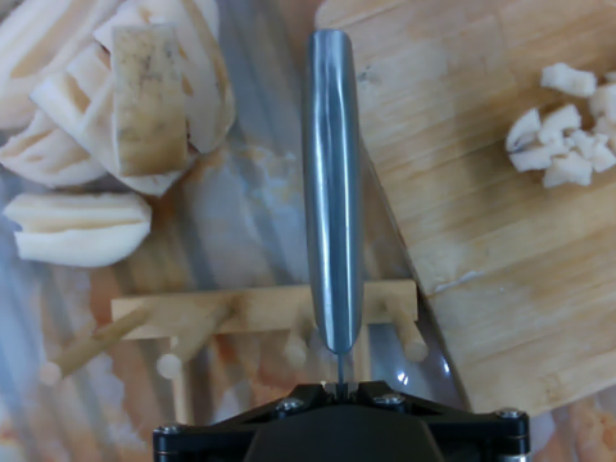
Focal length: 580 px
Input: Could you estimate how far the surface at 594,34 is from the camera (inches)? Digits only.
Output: 11.2
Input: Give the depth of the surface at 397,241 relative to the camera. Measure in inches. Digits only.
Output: 12.2
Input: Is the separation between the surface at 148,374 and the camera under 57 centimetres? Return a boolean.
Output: true
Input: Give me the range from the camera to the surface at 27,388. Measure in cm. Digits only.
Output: 32.8
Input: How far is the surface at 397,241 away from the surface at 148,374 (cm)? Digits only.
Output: 15.4
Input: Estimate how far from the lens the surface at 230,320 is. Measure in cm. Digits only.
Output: 30.5
